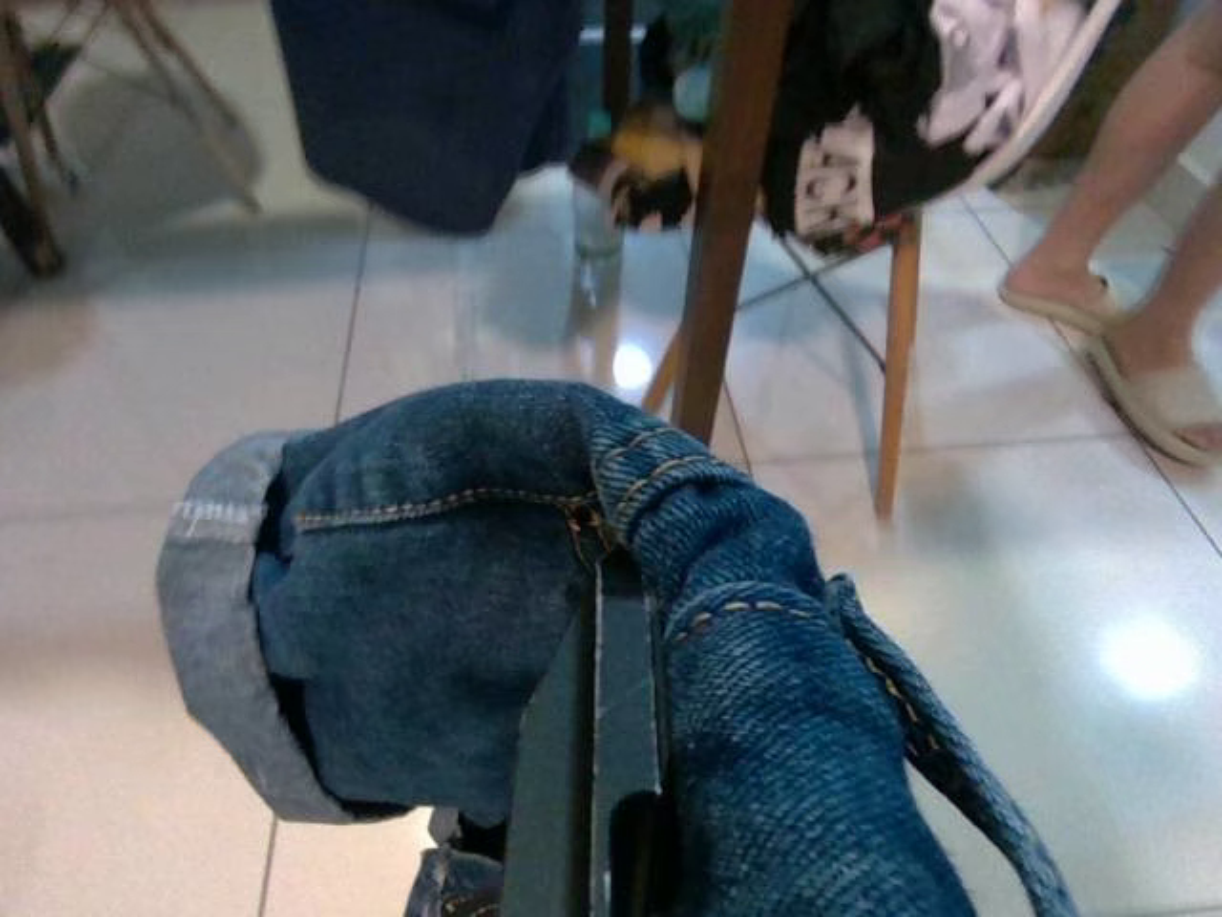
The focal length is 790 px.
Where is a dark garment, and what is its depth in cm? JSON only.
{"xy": [430, 100], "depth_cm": 50.1}
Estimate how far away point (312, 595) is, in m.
0.15
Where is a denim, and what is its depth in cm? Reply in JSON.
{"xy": [375, 577], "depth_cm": 14.5}
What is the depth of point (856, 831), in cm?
6.3
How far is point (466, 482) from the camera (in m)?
0.14
